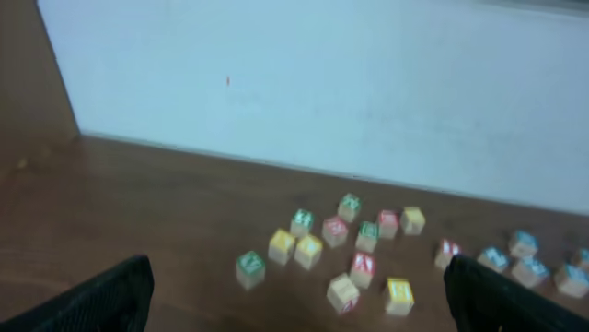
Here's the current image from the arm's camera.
Query: 7 cm wide hole, the cream cube at 282,241 pass or not
Result: yes
Query: How far does the cream cube at 282,241 sit from the pale unlettered cube at 399,300? Tell me briefly.
Result: Approximately 17.6 cm.
Query: Which is nearer in depth, the cream cube at 282,241 or the pale unlettered cube at 399,300? Answer in a sentence.
Result: The pale unlettered cube sits closer.
